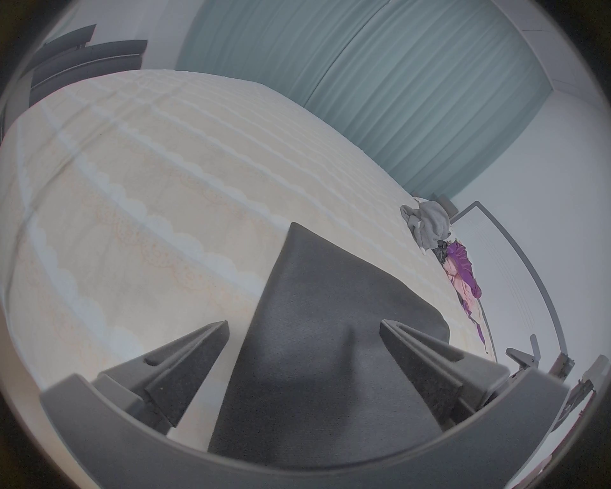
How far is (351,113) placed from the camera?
3.750ft

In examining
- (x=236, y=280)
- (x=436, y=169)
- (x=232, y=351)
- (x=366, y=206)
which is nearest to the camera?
(x=232, y=351)

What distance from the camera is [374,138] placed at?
4.056 feet

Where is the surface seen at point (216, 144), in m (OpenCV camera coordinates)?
(-0.121, -0.138, 0.188)

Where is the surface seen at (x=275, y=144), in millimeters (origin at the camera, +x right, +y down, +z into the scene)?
(-56, -191, 282)

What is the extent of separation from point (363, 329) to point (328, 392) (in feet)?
0.208

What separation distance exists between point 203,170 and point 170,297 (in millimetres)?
134

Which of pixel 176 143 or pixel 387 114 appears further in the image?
pixel 387 114

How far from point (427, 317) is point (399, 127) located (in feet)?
5.193

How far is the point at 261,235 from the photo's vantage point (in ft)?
0.479

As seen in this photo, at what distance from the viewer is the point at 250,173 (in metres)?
0.189

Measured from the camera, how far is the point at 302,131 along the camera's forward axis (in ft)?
1.485

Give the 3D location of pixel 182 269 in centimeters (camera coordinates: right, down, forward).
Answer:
(-8.0, 1.6, 9.3)

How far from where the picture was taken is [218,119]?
22.9 cm

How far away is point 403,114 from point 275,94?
1.046 m

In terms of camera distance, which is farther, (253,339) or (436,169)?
(436,169)

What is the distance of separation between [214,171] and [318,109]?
1.507m

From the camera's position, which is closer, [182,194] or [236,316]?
[236,316]

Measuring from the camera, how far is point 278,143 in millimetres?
292

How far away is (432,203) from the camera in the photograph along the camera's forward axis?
1.567ft

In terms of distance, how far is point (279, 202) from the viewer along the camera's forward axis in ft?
0.617

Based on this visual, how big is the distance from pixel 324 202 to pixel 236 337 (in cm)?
21.2

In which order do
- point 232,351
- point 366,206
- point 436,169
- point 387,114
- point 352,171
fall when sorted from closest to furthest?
point 232,351
point 366,206
point 352,171
point 387,114
point 436,169
